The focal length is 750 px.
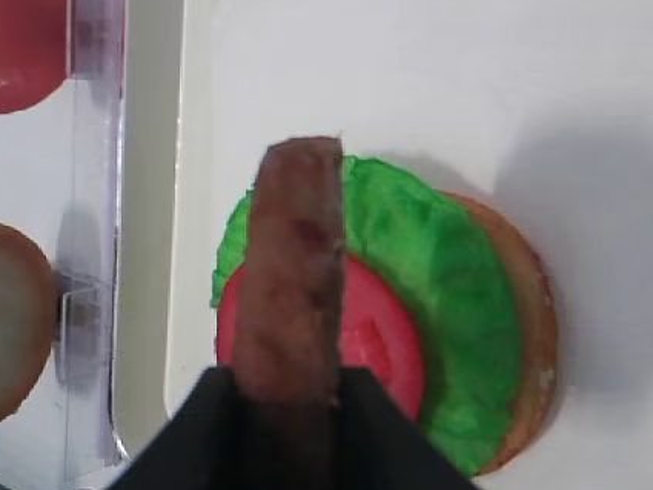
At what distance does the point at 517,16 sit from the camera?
240 mm

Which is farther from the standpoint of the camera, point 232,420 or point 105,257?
point 105,257

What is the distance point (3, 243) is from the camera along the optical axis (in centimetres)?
31.8

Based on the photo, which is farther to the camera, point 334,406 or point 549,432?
point 549,432

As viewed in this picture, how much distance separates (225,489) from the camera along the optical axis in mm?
93

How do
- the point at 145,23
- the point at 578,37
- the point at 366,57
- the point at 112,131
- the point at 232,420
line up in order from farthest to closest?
the point at 112,131 > the point at 145,23 > the point at 366,57 > the point at 578,37 > the point at 232,420

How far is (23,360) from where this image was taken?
0.33 metres

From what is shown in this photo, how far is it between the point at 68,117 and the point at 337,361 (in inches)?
10.93

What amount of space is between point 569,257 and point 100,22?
217 millimetres

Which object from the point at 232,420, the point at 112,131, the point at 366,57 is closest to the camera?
the point at 232,420

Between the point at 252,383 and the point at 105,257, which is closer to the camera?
the point at 252,383

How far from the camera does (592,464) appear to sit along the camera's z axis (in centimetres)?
24.2

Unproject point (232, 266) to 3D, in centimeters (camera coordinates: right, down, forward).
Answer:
(-3.5, 0.8, 27.6)

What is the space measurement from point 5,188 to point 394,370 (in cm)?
23.7

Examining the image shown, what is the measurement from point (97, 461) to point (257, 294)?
0.896ft

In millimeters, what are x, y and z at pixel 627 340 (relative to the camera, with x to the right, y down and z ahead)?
(91, 29, 233)

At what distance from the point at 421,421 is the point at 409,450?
0.524 feet

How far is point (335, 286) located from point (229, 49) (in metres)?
0.21

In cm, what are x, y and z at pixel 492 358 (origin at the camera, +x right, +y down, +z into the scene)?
(5.0, 3.4, 22.9)

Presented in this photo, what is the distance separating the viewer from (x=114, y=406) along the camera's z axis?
12.23 inches

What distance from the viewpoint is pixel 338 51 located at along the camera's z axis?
272 millimetres

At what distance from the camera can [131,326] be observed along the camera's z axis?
1.027 ft

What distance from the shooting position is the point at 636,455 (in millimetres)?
236
